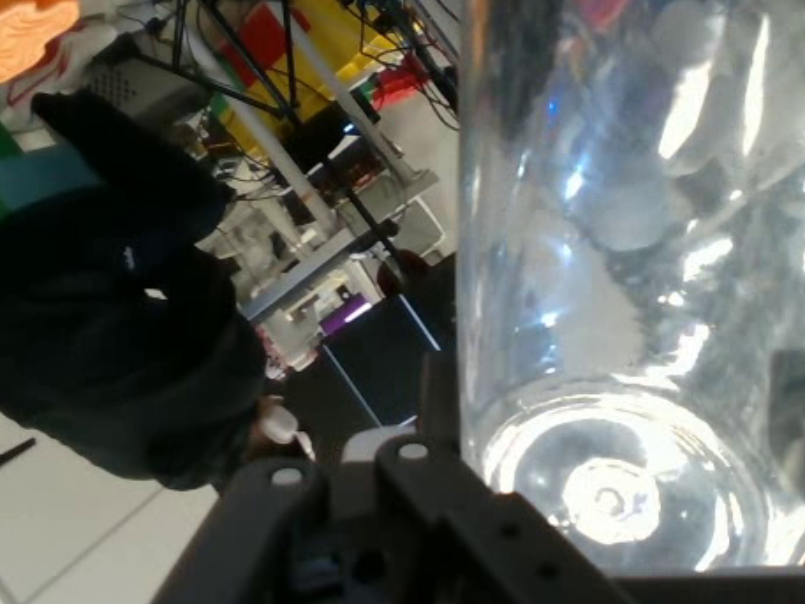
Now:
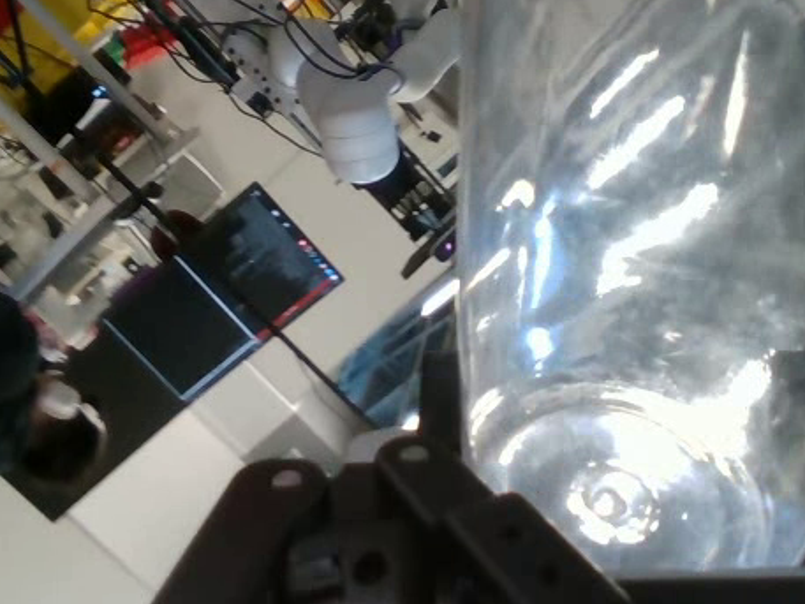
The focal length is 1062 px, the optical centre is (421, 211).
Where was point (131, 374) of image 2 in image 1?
[343, 403]
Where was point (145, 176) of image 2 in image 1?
[384, 214]
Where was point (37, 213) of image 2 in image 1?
[266, 233]
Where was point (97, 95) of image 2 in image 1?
[347, 131]
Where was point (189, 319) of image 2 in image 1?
[405, 358]
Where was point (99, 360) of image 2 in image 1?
[313, 384]
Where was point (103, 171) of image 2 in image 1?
[347, 205]
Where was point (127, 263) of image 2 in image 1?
[341, 290]
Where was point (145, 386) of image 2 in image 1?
[355, 417]
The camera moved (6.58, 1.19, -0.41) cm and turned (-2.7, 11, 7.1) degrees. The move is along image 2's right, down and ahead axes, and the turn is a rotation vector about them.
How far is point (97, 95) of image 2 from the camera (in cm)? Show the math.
Same point in image 1: (347, 131)
Lens distortion: small
With the camera's turn undone = (347, 131) rotated by (2.7, -11, -7.1) degrees = (123, 100)
Parallax in x = 123 − 97 = 26 px
Pixels from centre = 123 − 421 = -298 px
Depth = (focal length × move right − pixels from centre × move ahead) ÷ parallax = (1062 × 6.58 − (-298) × (-0.41)) ÷ 26 = (6987.96 − 122.18) ÷ 26 = 6865.78 ÷ 26 = 264.1 cm
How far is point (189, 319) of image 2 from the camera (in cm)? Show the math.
Same point in image 1: (405, 358)
Lens distortion: small
With the camera's turn undone = (405, 358) rotated by (2.7, -11, -7.1) degrees = (215, 323)
Parallax in x = 215 − 189 = 26 px
Pixels from centre = 215 − 421 = -206 px
Depth = (focal length × move right − pixels from centre × move ahead) ÷ parallax = (1062 × 6.58 − (-206) × (-0.41)) ÷ 26 = (6987.96 − 84.46) ÷ 26 = 6903.5 ÷ 26 = 265.5 cm
